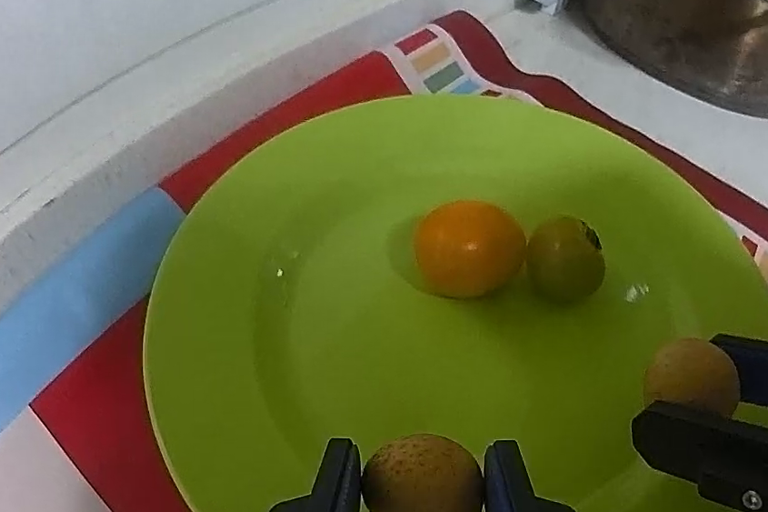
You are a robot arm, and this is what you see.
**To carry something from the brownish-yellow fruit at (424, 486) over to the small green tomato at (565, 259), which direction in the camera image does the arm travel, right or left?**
right

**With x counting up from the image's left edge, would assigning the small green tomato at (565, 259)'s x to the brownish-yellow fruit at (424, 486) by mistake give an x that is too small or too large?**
too large

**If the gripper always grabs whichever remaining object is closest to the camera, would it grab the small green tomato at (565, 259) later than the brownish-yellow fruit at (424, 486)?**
yes

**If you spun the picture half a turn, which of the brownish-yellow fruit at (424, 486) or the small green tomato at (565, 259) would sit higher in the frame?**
the brownish-yellow fruit

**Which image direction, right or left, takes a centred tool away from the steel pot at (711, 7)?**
left

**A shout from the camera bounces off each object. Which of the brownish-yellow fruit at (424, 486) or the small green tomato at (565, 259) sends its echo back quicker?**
the brownish-yellow fruit

